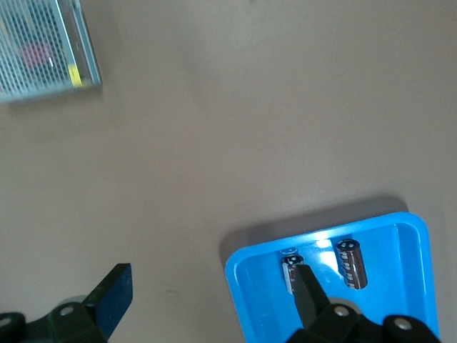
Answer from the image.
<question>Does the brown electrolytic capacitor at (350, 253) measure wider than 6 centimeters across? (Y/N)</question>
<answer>N.</answer>
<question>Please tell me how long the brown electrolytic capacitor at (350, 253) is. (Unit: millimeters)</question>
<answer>66 millimeters.</answer>
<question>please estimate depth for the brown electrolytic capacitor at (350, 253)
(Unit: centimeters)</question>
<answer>35.6 centimeters.</answer>
